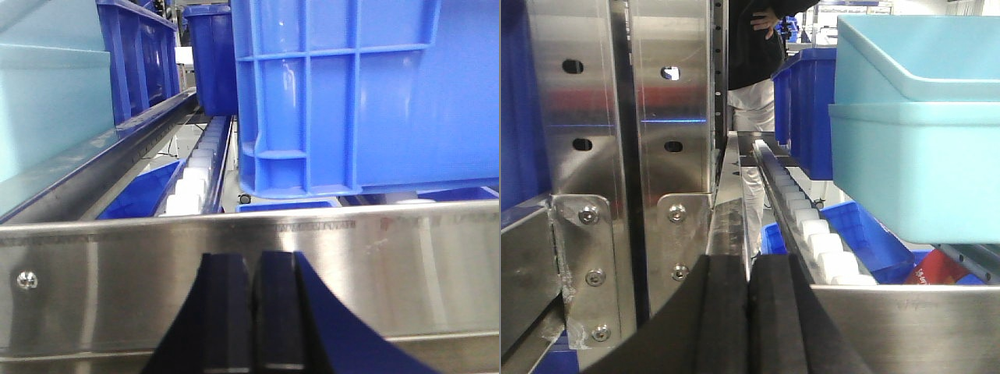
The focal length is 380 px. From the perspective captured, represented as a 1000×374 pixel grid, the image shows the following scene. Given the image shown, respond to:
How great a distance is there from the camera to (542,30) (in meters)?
0.237

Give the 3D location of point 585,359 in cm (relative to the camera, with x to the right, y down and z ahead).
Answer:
(-12.4, 15.1, 30.9)

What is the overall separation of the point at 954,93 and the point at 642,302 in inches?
10.40

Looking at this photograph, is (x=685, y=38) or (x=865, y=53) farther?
(x=865, y=53)

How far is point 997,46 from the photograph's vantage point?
1.508 feet

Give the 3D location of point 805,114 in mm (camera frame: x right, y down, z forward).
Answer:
(87, -75, 517)

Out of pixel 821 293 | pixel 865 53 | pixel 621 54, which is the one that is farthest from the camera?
pixel 865 53

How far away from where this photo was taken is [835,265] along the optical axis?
25.8cm

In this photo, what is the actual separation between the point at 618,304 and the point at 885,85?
0.260 metres

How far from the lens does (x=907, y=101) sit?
10.17 inches

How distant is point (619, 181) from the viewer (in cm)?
25.5

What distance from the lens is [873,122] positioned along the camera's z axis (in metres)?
0.312

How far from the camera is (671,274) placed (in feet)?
0.948

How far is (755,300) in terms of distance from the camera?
0.288 ft

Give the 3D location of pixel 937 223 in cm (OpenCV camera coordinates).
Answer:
(14.0, 3.8, 27.9)

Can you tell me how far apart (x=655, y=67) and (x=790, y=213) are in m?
0.194

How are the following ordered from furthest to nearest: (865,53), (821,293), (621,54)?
1. (865,53)
2. (621,54)
3. (821,293)

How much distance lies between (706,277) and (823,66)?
40.8cm

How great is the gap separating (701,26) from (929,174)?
0.182 metres

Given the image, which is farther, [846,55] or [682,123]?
[846,55]

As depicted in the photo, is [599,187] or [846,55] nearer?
[599,187]

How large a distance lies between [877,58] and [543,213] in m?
0.269

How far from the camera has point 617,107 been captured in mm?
228
